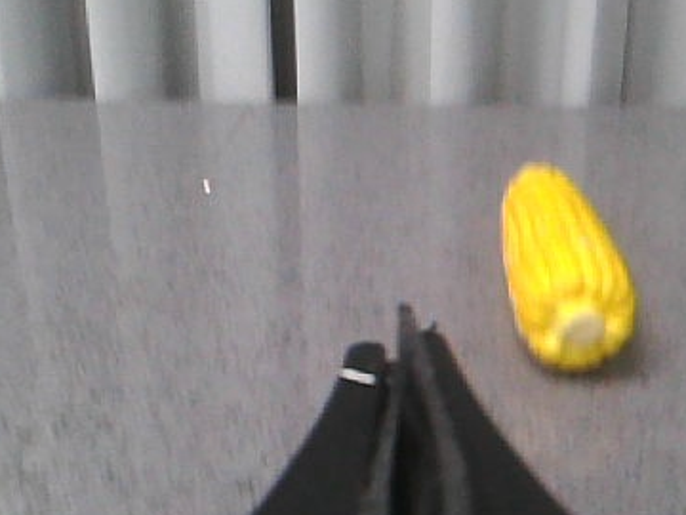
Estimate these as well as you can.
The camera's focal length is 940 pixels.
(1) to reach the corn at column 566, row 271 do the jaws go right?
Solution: Yes.
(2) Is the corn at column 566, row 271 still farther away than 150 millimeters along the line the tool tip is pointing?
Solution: Yes.
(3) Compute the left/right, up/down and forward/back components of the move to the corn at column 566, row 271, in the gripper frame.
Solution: 69 millimeters right, 109 millimeters down, 244 millimeters forward.
